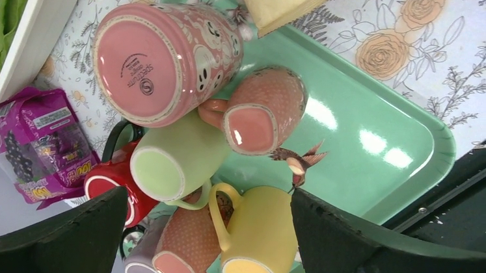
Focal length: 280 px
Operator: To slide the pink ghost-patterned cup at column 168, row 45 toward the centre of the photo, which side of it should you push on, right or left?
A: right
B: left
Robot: B
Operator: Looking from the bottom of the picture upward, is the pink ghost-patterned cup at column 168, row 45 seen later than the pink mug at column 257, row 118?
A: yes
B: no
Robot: A
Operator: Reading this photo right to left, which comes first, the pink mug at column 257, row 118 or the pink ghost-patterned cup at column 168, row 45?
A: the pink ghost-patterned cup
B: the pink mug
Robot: B
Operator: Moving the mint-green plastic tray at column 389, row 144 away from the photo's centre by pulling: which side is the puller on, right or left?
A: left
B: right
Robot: B
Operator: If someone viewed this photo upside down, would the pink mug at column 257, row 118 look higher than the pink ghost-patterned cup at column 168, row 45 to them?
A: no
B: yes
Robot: B
